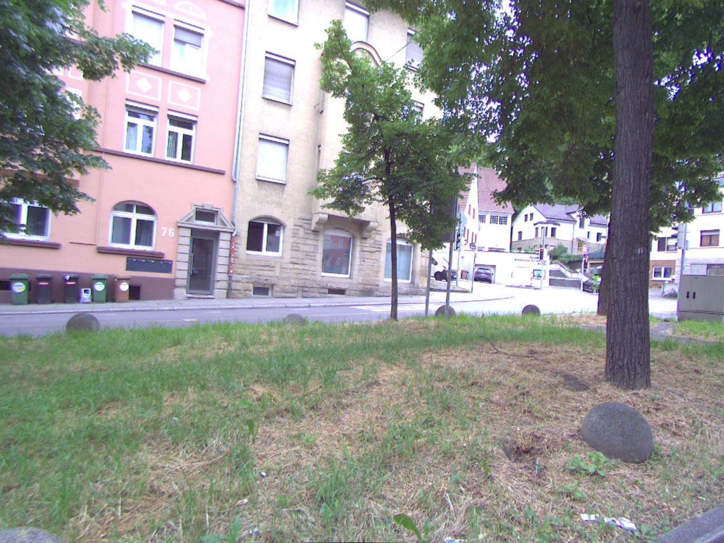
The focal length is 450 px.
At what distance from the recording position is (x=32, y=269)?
14246 millimetres

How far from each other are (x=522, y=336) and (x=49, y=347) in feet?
21.9

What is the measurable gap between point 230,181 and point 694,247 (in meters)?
45.2

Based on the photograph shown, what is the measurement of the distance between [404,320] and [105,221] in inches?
475

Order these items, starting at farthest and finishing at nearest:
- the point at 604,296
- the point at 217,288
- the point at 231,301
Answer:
the point at 217,288
the point at 231,301
the point at 604,296

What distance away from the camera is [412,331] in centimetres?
766

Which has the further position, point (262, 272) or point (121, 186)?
point (262, 272)

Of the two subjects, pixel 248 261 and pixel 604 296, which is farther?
pixel 248 261

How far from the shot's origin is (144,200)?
16006mm

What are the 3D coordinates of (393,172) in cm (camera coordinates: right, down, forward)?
(60, -182, 850)

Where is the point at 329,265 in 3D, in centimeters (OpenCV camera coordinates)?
(-150, -26, 2031)

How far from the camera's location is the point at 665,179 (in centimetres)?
1102

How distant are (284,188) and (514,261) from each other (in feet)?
117

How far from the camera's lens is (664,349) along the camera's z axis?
6835 mm

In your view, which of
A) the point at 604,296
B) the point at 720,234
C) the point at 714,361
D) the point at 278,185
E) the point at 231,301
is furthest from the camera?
the point at 720,234

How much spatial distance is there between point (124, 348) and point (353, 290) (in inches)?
595

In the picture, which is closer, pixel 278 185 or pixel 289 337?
pixel 289 337

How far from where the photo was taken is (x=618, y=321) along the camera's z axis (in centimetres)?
489

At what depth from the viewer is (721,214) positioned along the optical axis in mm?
41610

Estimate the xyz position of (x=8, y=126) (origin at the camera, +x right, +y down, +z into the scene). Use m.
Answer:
(-4.89, -1.94, 6.11)

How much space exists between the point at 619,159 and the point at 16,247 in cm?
1667

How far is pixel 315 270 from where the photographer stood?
19484 mm

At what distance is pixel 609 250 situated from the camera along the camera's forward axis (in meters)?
5.01
